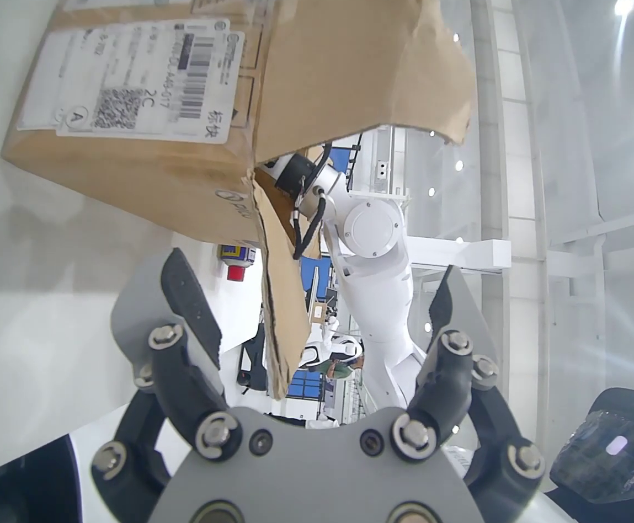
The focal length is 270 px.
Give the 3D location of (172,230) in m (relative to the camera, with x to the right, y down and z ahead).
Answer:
(-0.189, -0.041, 0.342)

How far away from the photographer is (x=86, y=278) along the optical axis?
0.746 feet

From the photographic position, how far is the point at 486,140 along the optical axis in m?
5.455

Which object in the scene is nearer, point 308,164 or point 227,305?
point 308,164

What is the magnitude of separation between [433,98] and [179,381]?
142 millimetres

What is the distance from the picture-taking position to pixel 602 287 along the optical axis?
3.772 meters

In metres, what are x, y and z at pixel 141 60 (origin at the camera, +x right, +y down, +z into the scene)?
(-0.107, -0.121, 0.150)

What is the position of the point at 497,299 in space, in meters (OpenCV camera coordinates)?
(3.675, 0.771, 5.246)

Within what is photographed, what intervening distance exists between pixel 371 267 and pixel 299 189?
0.136 m

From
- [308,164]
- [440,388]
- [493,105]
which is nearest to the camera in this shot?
[440,388]

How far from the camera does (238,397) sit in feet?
9.662

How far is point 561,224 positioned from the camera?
444.7 centimetres

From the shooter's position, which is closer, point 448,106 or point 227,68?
point 448,106

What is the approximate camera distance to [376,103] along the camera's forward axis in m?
0.113

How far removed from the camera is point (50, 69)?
0.497 ft

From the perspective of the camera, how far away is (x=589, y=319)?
3957 millimetres

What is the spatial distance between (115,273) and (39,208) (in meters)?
0.095

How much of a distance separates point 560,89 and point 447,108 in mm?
6618

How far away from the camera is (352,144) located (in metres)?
3.376

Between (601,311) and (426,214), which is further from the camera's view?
(426,214)

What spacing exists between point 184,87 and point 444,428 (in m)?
0.197

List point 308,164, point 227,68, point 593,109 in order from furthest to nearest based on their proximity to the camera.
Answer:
point 593,109, point 308,164, point 227,68

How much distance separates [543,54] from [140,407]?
284.54 inches
